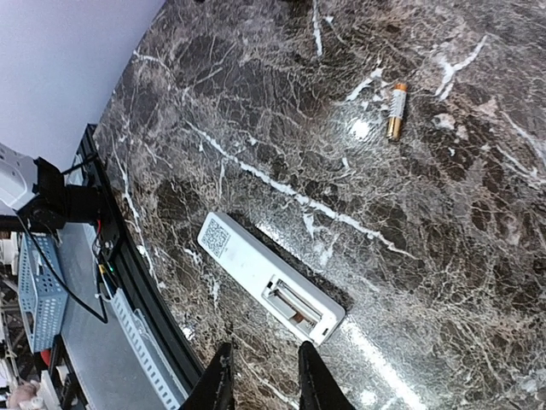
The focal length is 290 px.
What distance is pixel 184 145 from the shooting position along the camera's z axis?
32.9cm

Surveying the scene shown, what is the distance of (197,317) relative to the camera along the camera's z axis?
0.298 meters

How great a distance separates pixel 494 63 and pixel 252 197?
9.22 inches

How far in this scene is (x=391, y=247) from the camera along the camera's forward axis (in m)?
0.193

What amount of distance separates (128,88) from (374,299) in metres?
0.478

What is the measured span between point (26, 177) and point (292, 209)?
0.345 metres

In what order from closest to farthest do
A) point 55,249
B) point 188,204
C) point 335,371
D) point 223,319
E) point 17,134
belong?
point 335,371
point 223,319
point 188,204
point 17,134
point 55,249

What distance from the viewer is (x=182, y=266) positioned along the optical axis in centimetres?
31.6

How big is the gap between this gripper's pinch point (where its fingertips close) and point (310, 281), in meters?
0.138

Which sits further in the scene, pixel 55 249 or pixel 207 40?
pixel 55 249

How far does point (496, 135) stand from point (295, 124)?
0.162 metres

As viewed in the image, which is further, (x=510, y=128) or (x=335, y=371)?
(x=335, y=371)

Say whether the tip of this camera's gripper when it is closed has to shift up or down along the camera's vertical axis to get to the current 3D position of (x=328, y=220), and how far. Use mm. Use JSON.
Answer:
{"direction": "up", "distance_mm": 40}

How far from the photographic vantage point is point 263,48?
27.3 centimetres

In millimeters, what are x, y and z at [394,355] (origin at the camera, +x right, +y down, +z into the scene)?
(95, 110, 182)

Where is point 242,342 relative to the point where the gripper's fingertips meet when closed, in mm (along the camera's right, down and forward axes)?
(-22, 80, 167)

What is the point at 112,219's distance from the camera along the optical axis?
40.7 centimetres

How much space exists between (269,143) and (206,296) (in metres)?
0.168

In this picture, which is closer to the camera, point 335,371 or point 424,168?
point 424,168

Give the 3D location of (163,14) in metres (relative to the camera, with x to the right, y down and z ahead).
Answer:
(-0.174, -0.325, 0.406)

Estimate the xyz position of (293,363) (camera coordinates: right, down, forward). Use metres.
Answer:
(0.025, 0.137, 0.228)

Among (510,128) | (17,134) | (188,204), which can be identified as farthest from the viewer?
(17,134)

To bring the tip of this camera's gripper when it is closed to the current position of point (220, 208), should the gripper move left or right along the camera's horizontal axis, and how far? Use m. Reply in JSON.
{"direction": "left", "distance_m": 0.044}

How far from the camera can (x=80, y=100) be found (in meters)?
0.480

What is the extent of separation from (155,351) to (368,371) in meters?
0.275

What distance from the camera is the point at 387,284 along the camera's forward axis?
192 mm

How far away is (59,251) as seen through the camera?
0.597 metres
